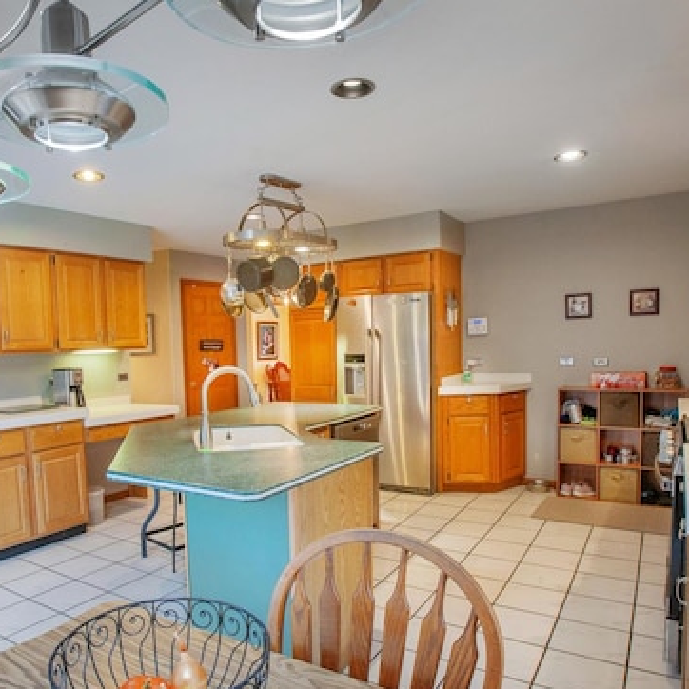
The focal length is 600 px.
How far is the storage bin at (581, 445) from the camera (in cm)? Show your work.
Edge pixels: (558, 445), (598, 445)
Real size ≈ 31.6 cm
Size in pixels = 598 - 558 = 40 px
Depth = focal length × real size / size in pixels = 600 × 31.6 / 40 = 474.0 cm
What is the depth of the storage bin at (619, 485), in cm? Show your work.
Edge pixels: (598, 484), (640, 484)
Real size ≈ 31.8 cm
Size in pixels = 640 - 598 = 42 px
Depth = focal length × real size / size in pixels = 600 × 31.8 / 42 = 454.3 cm
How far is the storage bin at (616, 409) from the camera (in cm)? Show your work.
Edge pixels: (598, 409), (639, 409)
Real size ≈ 31.1 cm
Size in pixels = 639 - 598 = 41 px
Depth = focal length × real size / size in pixels = 600 × 31.1 / 41 = 455.1 cm
